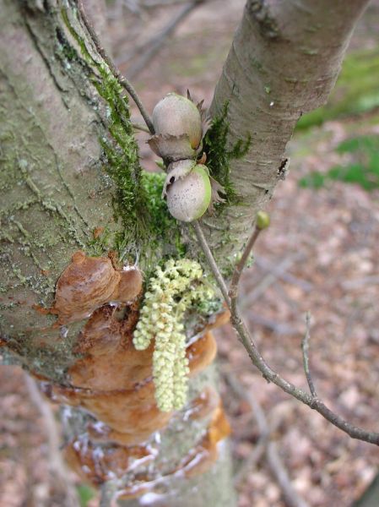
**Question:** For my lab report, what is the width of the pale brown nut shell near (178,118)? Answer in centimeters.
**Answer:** Around 1.6 centimeters

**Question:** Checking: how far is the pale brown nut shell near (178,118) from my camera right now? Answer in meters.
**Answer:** Around 0.202 meters

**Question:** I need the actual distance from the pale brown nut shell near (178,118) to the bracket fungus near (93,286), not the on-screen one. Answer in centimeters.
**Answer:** Around 5.4 centimeters

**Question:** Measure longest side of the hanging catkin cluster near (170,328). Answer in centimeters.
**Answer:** Around 4.7 centimeters

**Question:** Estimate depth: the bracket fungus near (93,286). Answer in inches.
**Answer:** Around 7.8 inches

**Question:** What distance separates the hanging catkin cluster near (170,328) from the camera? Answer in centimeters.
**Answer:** Around 21.7 centimeters

